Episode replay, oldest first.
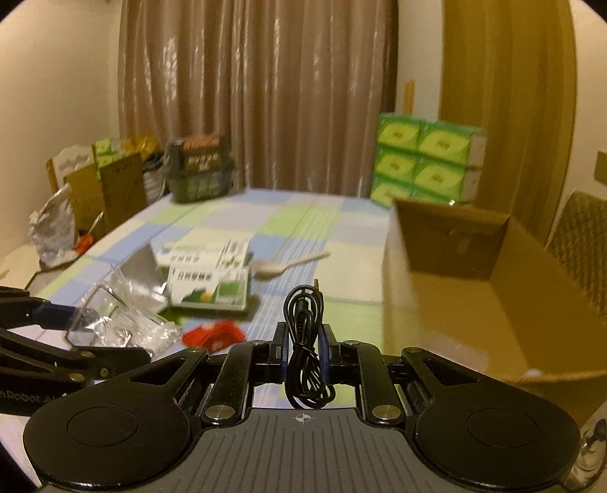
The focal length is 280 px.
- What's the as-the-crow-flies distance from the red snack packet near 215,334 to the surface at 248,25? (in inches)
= 63.4
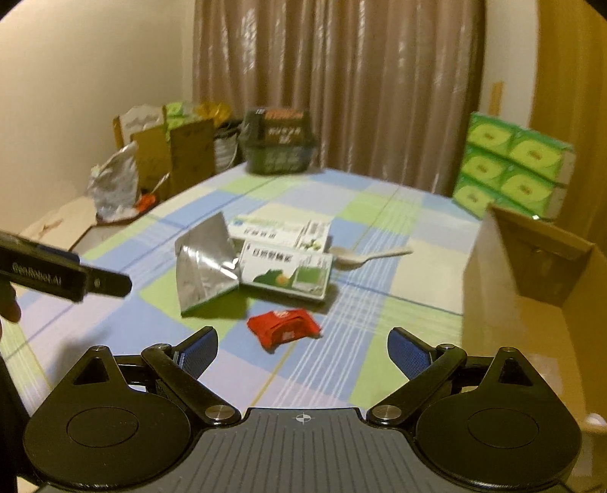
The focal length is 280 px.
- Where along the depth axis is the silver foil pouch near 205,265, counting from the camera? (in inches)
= 12.4
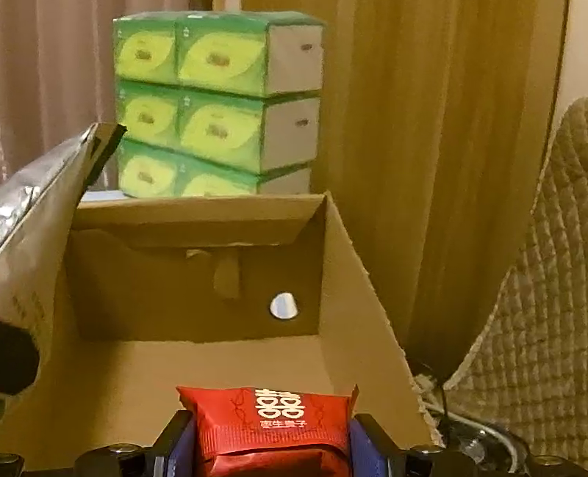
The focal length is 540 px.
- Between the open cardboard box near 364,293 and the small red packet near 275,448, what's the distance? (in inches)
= 7.2
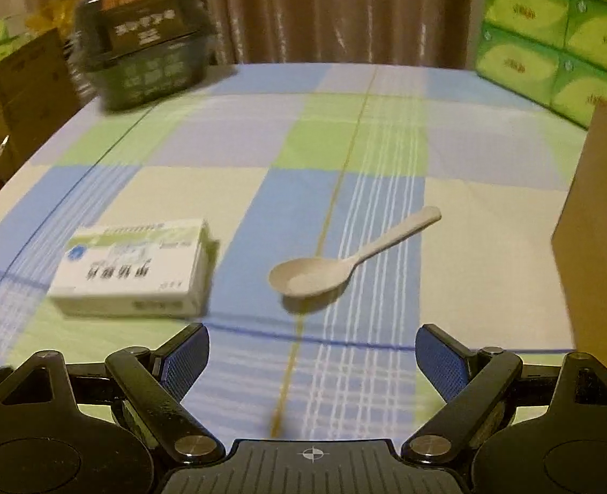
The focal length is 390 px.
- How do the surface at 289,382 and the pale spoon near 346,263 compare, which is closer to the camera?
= surface at 289,382
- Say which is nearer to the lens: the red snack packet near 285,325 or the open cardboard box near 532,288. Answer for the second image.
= red snack packet
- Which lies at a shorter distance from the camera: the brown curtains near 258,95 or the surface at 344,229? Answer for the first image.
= surface at 344,229
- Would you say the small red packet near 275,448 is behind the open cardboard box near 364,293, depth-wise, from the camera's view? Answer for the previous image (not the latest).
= nope
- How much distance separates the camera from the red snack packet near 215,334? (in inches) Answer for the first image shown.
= 11.9
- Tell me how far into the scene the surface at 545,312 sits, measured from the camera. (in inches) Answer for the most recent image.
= 9.2
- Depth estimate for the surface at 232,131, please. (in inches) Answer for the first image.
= 57.3
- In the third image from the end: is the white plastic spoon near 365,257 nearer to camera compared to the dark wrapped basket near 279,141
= yep
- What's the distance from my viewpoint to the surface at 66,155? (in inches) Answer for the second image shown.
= 45.3
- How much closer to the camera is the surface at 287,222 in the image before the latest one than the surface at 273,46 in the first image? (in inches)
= 31.9
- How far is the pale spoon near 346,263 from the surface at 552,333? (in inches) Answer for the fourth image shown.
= 6.0
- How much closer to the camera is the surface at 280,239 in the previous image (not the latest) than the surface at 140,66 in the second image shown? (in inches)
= 37.6
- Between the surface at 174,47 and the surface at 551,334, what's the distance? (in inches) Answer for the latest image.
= 20.5
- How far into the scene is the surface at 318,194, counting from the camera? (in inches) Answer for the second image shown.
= 24.9
